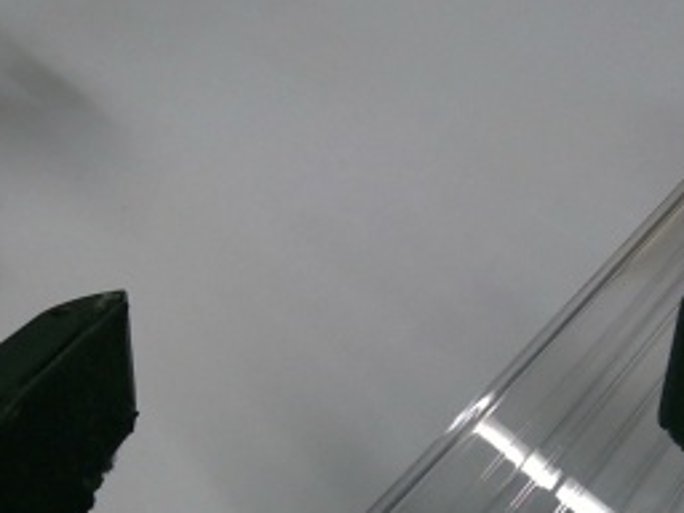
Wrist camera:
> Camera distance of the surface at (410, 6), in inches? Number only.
14
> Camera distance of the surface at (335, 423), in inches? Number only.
8
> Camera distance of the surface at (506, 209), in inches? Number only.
9
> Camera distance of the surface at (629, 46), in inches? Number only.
12
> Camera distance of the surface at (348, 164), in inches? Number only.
11
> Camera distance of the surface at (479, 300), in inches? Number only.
8
